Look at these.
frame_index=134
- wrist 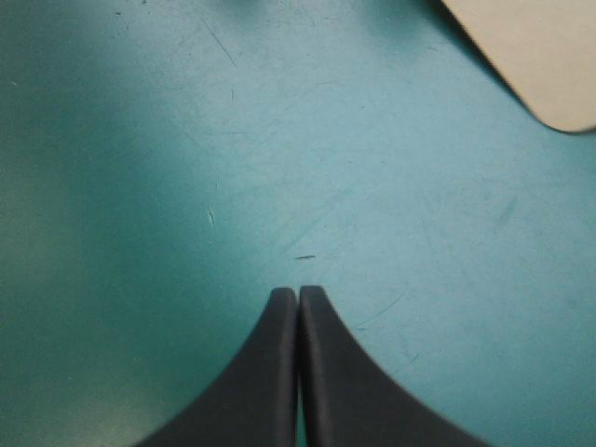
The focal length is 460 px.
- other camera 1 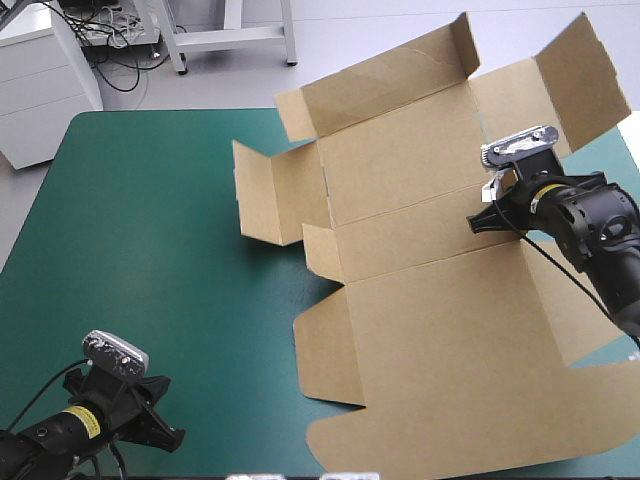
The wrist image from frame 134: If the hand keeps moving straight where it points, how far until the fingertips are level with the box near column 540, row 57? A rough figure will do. 16 cm
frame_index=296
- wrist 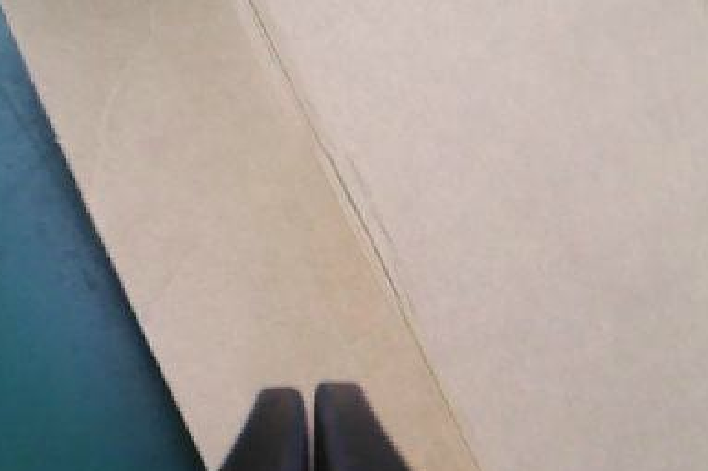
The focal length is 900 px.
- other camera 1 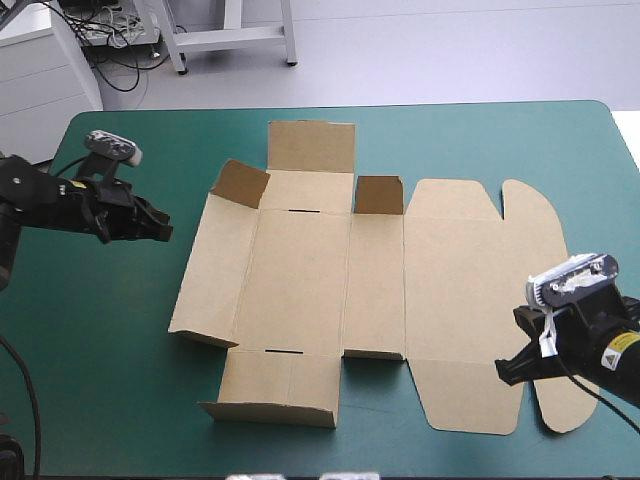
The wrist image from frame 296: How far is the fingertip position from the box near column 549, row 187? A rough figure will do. 26 cm
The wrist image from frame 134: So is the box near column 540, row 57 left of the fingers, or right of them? right
